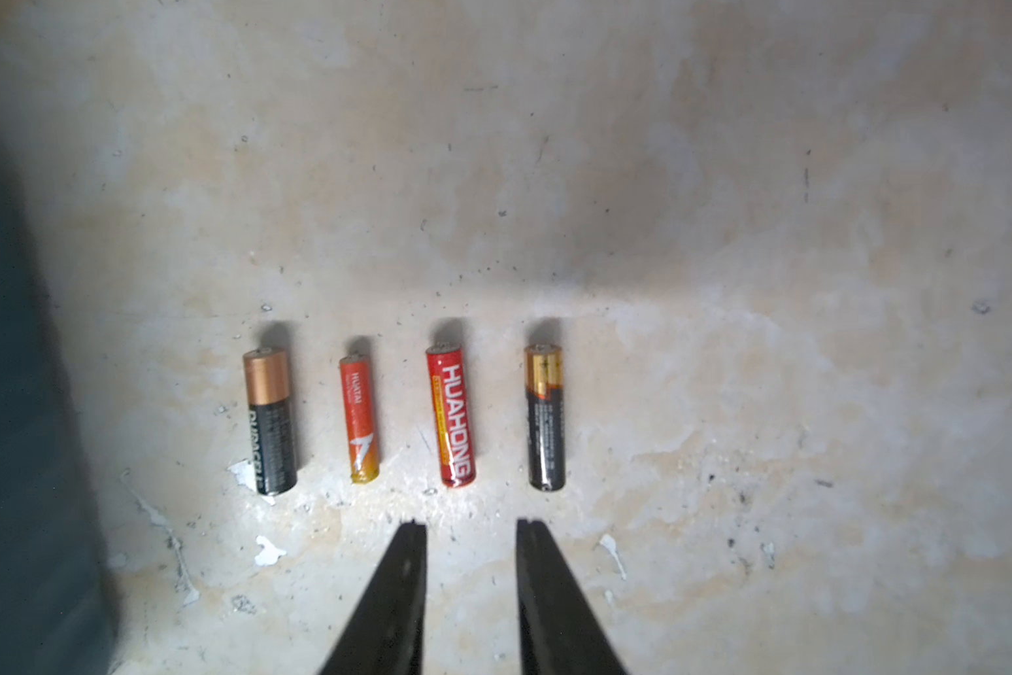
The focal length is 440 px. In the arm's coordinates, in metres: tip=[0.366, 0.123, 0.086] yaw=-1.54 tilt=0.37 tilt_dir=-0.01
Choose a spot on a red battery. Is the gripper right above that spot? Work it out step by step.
Red battery: at (450, 416)
Where the gripper would land: (462, 436)
Error right in the picture ≈ -0.004 m
Error up in the picture ≈ 0.007 m
Picture right, in the arm's axes = (cos(yaw), sin(yaw)) = (cos(-1.54), sin(-1.54)) = (0.031, -1.000)
Picture up, in the arm's axes = (-sin(yaw), cos(yaw)) = (1.000, 0.031)
Move = error right × picture right + error up × picture up = -0.004 × (0.031, -1.000) + 0.007 × (1.000, 0.031) = (0.007, 0.004) m
Goal = tip + move = (0.366, 0.123) + (0.007, 0.004) = (0.373, 0.127) m
Length of the move = √(0.007² + 0.004²) = 0.008 m
Lined up (within 0.02 m)? 0.008 < 0.02, so yes
